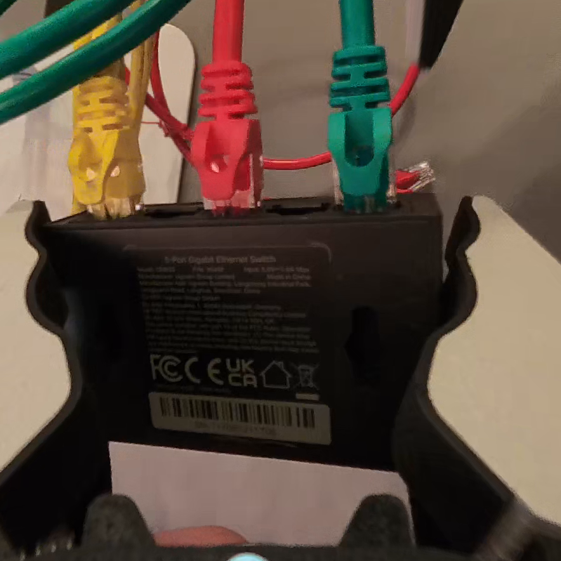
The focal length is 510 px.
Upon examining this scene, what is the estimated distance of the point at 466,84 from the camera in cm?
27.2

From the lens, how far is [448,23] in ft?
0.385

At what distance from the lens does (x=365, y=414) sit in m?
0.105

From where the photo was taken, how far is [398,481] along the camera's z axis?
0.936 ft

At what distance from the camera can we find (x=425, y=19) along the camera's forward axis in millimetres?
114

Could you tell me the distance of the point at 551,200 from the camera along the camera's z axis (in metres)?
0.262

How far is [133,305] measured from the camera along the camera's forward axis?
108mm

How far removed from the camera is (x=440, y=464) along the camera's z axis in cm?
7.1
